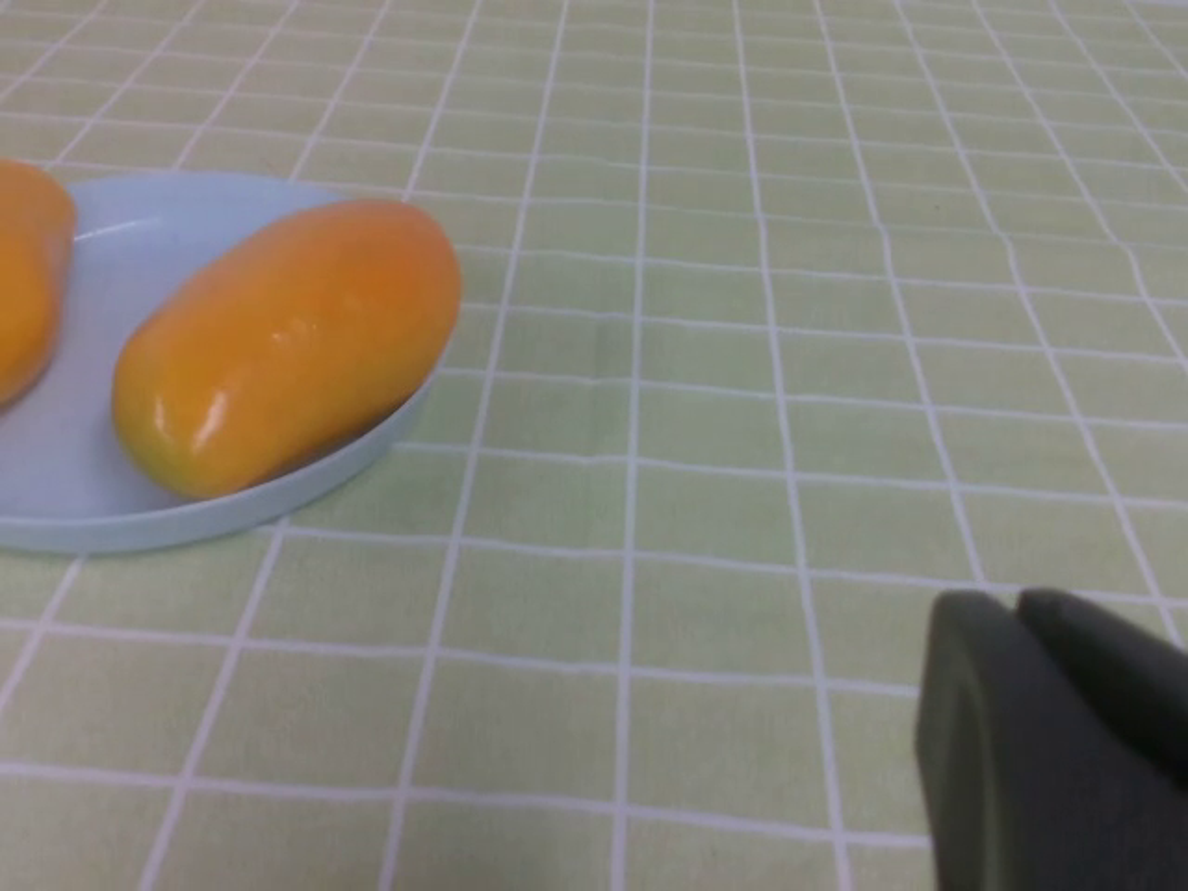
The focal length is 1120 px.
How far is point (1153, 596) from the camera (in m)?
0.330
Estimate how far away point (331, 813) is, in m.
0.257
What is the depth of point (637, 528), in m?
0.335
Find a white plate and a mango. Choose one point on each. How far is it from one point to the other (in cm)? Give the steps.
White plate: at (71, 492), depth: about 32.3 cm
Mango: at (299, 338), depth: about 31.5 cm
Difference in the image plane: about 7.9 cm
Depth difference = 32.3 - 31.5 = 0.8 cm
Distance = sqrt(difference in the image plane^2 + depth difference^2) = sqrt(7.9^2 + 0.8^2) = 7.9 cm
